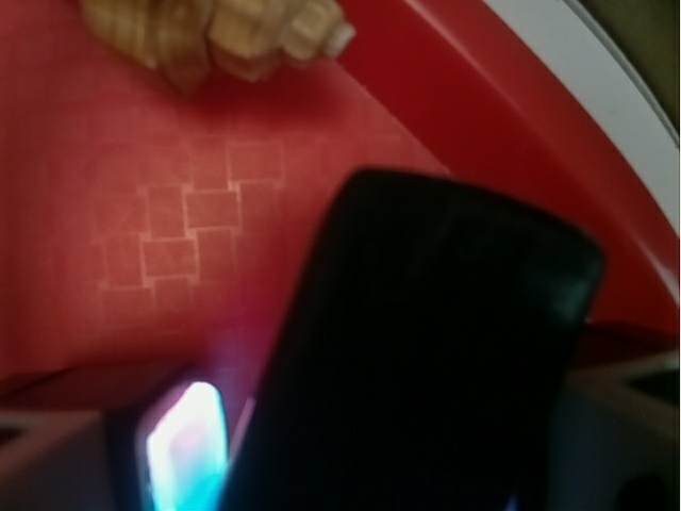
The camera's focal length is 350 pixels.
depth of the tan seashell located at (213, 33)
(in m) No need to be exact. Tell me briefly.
0.04 meters.
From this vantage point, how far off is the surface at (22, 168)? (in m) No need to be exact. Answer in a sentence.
That's 0.06 meters.
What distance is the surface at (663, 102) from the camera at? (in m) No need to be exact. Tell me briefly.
0.08 meters from the camera.
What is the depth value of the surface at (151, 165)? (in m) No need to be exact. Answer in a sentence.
I'd say 0.06 meters.
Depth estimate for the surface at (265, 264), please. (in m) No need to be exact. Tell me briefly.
Roughly 0.07 meters from the viewpoint.
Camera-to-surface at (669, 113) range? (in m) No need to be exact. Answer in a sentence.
The surface at (669, 113) sits about 0.08 meters away.
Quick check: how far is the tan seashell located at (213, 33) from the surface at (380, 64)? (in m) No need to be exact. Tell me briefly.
Roughly 0.03 meters in a straight line.
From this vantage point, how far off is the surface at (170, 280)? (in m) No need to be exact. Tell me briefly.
Approximately 0.06 meters.
